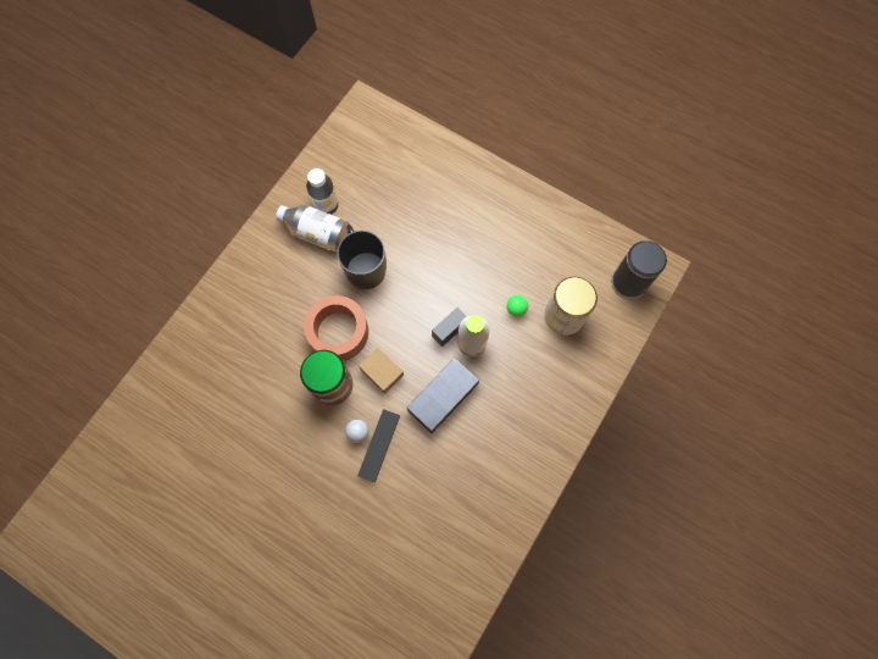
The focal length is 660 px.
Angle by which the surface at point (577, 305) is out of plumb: 90°
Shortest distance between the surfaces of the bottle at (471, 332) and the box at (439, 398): 22 millimetres
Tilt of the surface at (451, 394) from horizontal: 0°
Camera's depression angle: 73°
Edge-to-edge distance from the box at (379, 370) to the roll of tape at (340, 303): 23 millimetres
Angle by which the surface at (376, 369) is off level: 1°
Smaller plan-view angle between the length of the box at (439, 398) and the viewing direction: 43°
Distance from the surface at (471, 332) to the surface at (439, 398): 133 millimetres
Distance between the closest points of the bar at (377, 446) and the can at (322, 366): 65 millimetres
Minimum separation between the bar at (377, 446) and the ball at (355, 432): 8 millimetres
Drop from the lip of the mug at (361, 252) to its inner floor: 84 millimetres
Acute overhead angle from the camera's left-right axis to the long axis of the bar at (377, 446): 70°
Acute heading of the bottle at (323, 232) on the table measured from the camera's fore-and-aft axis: 67°
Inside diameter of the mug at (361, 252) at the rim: 79 millimetres
